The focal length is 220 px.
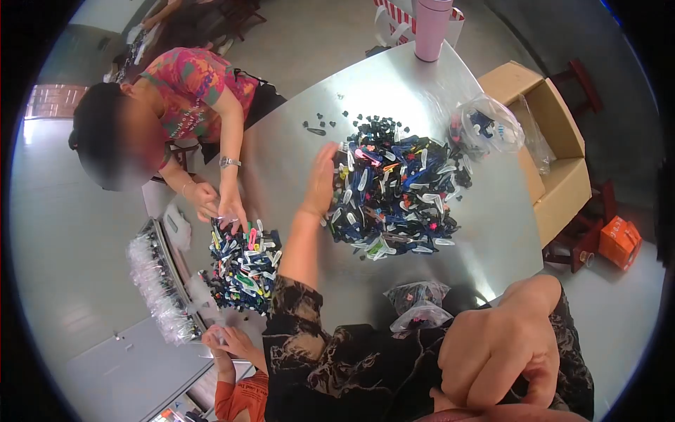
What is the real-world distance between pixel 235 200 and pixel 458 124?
0.54m

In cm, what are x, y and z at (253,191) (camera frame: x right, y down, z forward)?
(-24.9, -6.3, 56.7)

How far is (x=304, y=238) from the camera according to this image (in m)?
0.40

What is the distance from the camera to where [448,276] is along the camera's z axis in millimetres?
588

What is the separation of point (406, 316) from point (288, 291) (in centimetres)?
22.3

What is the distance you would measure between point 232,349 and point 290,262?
1.535 ft

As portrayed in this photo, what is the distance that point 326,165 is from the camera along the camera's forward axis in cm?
40.5

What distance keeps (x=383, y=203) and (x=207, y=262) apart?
0.67 m

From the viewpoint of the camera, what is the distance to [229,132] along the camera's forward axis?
498mm

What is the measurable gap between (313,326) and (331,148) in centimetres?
34.6

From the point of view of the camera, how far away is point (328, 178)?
403mm

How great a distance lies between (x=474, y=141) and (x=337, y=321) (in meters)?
0.56

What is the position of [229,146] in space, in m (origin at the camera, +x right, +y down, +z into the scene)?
(-0.302, -0.177, 0.501)

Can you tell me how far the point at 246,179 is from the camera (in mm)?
571

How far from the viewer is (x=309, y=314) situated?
36.8 centimetres

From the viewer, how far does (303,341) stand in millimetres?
286

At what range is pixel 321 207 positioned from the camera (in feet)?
1.35

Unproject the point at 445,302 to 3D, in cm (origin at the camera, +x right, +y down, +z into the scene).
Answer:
(31.1, 27.0, 56.2)
